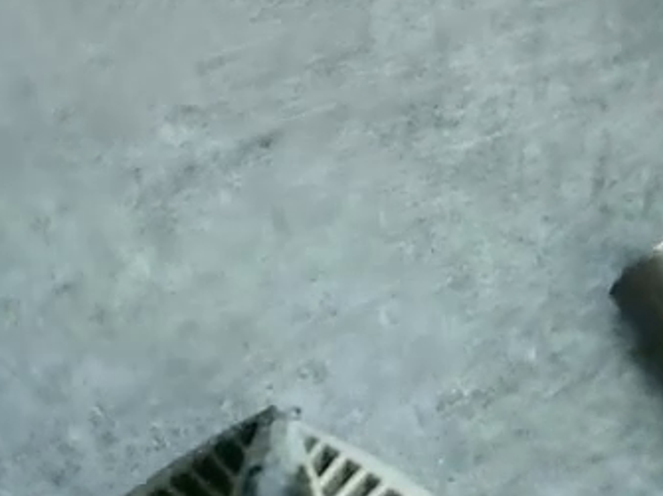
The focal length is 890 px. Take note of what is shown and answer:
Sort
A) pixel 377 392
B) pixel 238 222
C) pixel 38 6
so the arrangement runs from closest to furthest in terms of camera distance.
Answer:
pixel 377 392
pixel 238 222
pixel 38 6

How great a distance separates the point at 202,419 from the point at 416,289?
0.164 ft

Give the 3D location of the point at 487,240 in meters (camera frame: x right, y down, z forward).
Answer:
(0.031, -0.002, 0.176)

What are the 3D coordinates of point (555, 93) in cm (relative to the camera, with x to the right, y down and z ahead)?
(4.6, -3.2, 18.6)

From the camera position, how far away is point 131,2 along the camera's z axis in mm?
229

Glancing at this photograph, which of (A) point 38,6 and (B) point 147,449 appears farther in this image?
(A) point 38,6

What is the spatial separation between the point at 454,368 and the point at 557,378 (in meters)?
0.019

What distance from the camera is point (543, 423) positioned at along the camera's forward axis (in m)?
0.159

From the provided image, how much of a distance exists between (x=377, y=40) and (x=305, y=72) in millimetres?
17

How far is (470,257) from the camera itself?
17.6cm

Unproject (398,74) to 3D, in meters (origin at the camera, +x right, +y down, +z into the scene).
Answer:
(0.015, -0.038, 0.198)

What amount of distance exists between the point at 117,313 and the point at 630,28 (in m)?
0.123

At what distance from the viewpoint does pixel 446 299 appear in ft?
0.570

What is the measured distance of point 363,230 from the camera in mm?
185

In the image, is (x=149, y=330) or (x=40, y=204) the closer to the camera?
(x=149, y=330)

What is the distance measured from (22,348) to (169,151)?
0.055 metres

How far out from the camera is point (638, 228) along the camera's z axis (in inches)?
6.67

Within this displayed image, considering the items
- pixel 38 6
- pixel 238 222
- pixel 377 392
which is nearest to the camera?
pixel 377 392

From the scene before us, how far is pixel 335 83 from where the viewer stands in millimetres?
202

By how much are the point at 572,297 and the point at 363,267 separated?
4.2 cm

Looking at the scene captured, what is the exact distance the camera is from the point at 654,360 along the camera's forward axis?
0.520 ft

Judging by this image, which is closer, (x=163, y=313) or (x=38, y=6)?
(x=163, y=313)

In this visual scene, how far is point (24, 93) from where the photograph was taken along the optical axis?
0.227 metres
